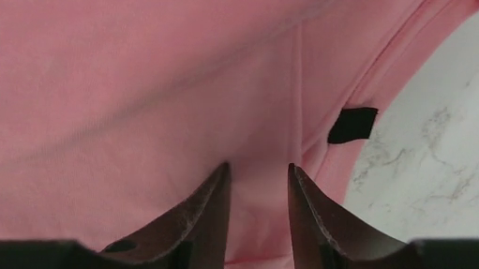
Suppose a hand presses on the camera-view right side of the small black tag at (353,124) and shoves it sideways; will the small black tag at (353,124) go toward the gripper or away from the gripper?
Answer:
toward the gripper
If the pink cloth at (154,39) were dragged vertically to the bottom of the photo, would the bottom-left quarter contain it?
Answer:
yes
